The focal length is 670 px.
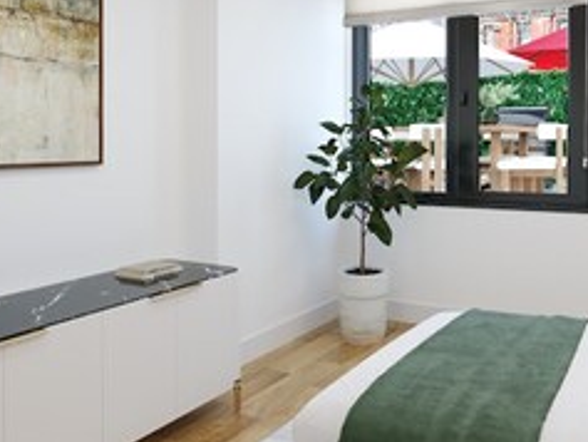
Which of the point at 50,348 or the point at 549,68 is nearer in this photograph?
the point at 50,348

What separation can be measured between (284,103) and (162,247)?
1.24m

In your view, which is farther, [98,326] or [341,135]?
[341,135]

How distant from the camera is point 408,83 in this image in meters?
4.89

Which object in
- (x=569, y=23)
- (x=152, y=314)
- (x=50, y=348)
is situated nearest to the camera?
(x=50, y=348)

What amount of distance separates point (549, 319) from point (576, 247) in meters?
1.30

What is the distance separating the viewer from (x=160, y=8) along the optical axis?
3482mm

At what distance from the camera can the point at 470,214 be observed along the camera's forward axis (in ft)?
14.9

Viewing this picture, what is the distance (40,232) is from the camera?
118 inches

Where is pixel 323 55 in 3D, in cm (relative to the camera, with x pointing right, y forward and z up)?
(21, 462, 118)

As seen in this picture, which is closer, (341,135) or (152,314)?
(152,314)

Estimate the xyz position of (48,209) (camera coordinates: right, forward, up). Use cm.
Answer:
(-110, 302, 7)

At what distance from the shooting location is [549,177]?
14.6 feet

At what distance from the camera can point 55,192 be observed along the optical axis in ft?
9.97

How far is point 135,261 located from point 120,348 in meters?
0.87

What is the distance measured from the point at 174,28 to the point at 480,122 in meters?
2.23

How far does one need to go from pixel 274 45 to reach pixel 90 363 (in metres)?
2.29

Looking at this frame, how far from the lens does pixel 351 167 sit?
439 cm

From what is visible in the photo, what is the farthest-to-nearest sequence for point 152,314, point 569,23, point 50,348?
point 569,23 → point 152,314 → point 50,348

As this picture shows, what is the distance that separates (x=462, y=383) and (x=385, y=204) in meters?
2.15

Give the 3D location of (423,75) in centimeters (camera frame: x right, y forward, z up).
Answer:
(95, 482, 108)

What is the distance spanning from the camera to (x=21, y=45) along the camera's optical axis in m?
2.78

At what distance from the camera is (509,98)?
4.51 meters
